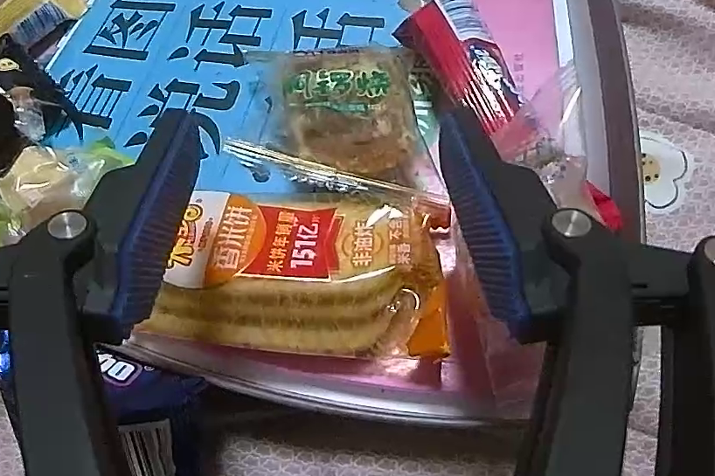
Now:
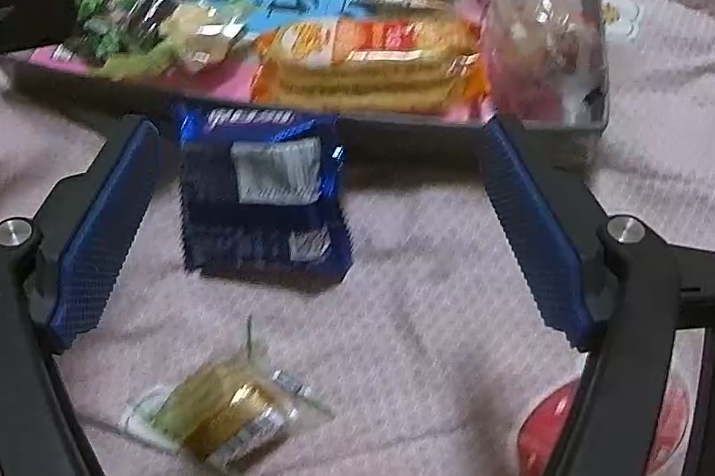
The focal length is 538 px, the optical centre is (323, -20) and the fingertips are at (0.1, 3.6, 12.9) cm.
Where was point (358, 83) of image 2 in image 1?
[248, 312]
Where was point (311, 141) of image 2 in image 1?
[158, 424]
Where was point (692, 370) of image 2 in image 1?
out of view
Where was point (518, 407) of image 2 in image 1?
out of view
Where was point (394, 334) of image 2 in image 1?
out of view
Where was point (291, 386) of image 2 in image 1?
out of view
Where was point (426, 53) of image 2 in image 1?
[353, 280]
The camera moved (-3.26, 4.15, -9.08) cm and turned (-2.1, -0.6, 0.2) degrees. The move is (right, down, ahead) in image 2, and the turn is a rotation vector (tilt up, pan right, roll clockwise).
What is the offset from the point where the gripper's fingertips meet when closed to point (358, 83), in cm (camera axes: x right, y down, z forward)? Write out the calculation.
Same point in image 1: (248, 312)
Lens distortion: too large to triangulate
Estimated depth ≈ 21.5 cm
Right of the camera = (x - centre x) * depth / focal length = (358 - 323) * 21.5 / 538 = 1.4 cm
Down from the camera = (y - centre y) * depth / focal length = (83 - (-20)) * 21.5 / 538 = 4.1 cm
Offset = (right, down, depth) - fingertips = (1.4, 4.1, 21.5) - (0.1, 3.6, 12.9) = (1.3, 0.5, 8.6) cm
Would closing now pinch that exact spot? no
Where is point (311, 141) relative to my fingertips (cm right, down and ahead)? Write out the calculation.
Same point in image 1: (158, 424)
Lens distortion: too large to triangulate
Estimated depth ≈ 18.0 cm
Right of the camera ≈ -0.4 cm
Down from the camera ≈ 5.6 cm
Offset = (right, down, depth) - fingertips = (-0.4, 5.6, 18.0) - (0.1, 3.6, 12.9) = (-0.5, 2.0, 5.1) cm
Would closing now pinch that exact spot? no
